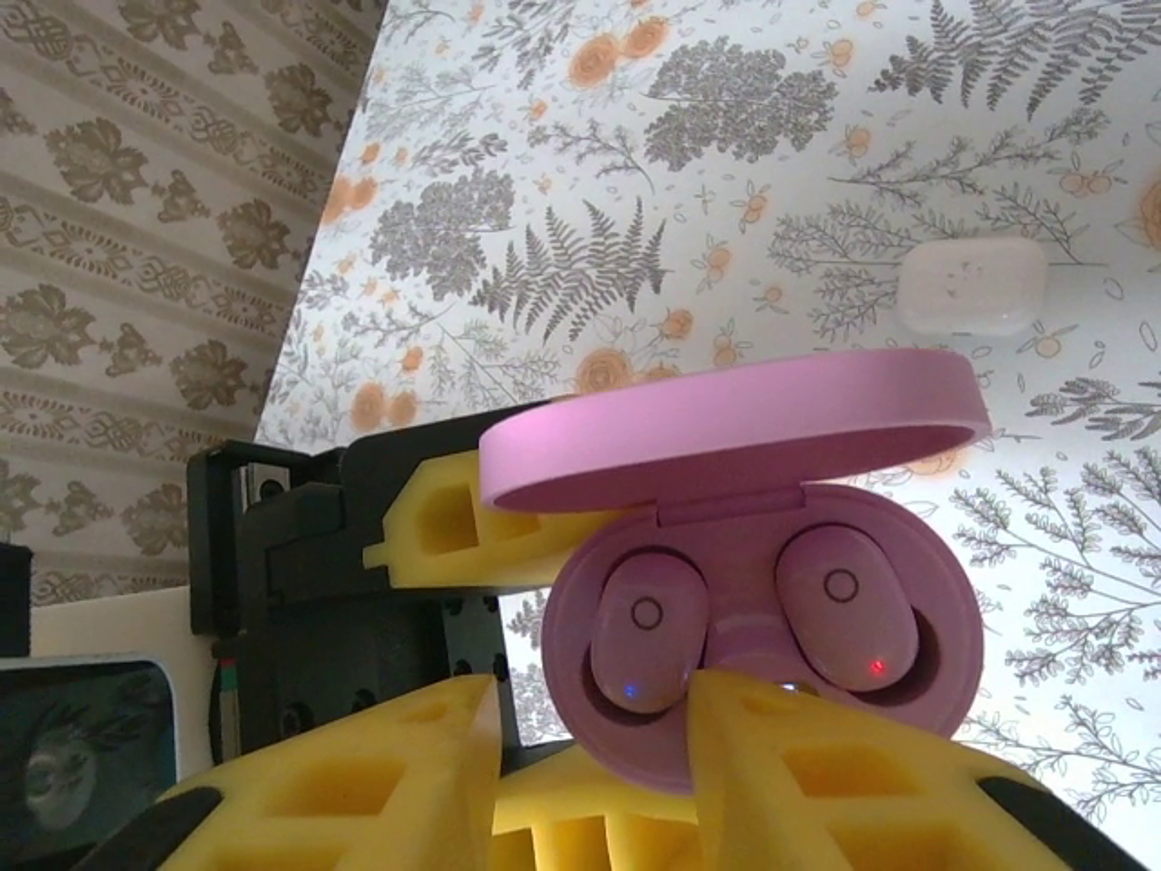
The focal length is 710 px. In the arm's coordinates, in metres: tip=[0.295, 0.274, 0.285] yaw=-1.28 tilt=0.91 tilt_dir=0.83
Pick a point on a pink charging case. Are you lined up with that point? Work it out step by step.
Pink charging case: at (726, 599)
Going straight down, the gripper lands at: (609, 703)
Error right in the picture ≈ 0.015 m
Error up in the picture ≈ 0.013 m
Picture right, in the arm's axes = (cos(yaw), sin(yaw)) = (cos(-1.28), sin(-1.28)) = (0.287, -0.958)
Picture up, in the arm's axes = (-sin(yaw), cos(yaw)) = (0.958, 0.287)
Move = error right × picture right + error up × picture up = 0.015 × (0.287, -0.958) + 0.013 × (0.958, 0.287) = (0.017, -0.011) m
Target = tip + move = (0.295, 0.274) + (0.017, -0.011) = (0.312, 0.263) m
Distance to move = √(0.017² + (-0.011)²) = 0.02025 m
Lined up (within 0.02 m)? 0.02025 ≥ 0.02, so no
